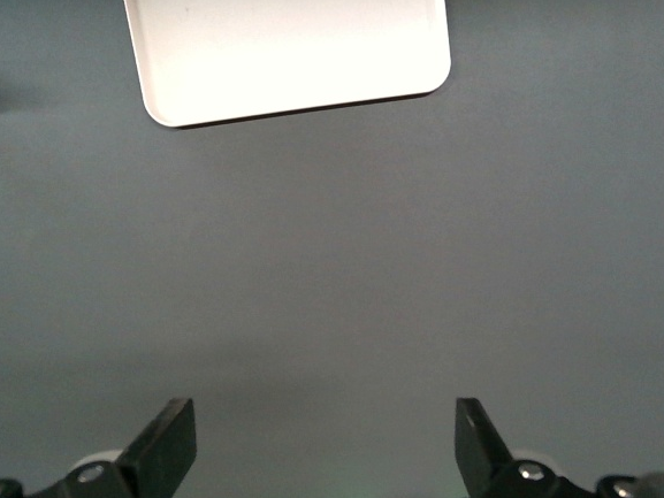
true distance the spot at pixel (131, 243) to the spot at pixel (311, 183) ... 24.6 cm
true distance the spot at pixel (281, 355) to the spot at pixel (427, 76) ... 41.1 cm
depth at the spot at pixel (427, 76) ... 55.0 cm
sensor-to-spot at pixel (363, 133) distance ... 56.1 cm
